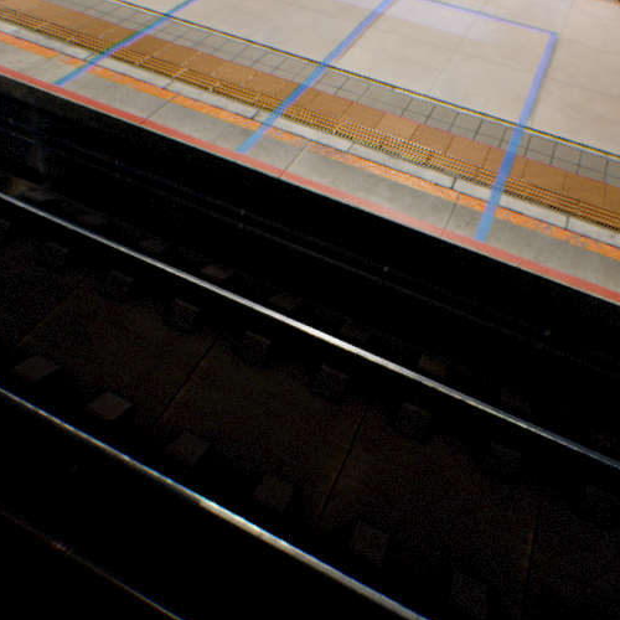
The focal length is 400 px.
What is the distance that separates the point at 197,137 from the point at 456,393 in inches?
173

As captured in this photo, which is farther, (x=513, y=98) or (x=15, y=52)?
(x=15, y=52)

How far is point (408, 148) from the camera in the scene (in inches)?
199

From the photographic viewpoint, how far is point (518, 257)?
4.11 m

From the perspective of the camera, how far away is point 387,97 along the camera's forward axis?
18.7ft

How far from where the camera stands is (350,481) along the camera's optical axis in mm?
4061

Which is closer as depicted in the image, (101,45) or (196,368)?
(196,368)

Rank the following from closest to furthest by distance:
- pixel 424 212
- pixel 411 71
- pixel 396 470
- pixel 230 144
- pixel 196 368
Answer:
pixel 396 470, pixel 424 212, pixel 196 368, pixel 230 144, pixel 411 71

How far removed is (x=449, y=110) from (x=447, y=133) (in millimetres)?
559

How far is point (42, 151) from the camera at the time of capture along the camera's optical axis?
644 centimetres

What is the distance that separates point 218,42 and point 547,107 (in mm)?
5110

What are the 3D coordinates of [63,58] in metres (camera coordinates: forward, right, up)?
(6.07, -3.50, 3.59)

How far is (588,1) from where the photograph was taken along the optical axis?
772cm

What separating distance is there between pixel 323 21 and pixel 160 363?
20.5ft

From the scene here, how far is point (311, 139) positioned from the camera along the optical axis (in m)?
5.14

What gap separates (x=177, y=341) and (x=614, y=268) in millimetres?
5034

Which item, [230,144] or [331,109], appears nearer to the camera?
[230,144]

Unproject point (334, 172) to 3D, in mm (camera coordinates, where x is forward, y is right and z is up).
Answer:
(4817, 308, 1648)

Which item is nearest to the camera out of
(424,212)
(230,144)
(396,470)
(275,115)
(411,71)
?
(396,470)

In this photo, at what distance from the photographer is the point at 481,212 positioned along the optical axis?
4473 millimetres

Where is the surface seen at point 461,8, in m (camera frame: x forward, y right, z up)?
(7.35, 2.88, 5.67)

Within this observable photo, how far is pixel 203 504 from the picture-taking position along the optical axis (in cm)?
364

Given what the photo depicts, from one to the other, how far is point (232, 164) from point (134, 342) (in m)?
2.46
